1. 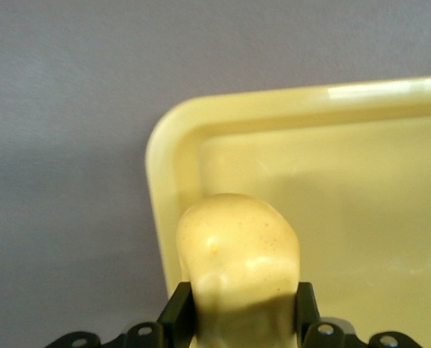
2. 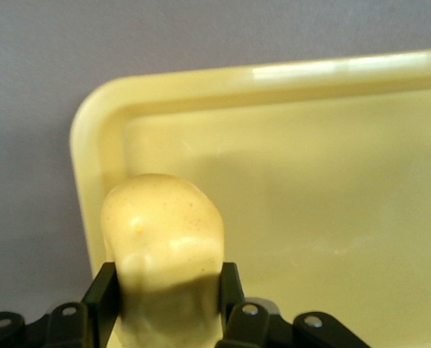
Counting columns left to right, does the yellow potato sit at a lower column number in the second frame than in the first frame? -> yes
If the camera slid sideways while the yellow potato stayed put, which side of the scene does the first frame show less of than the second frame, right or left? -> right
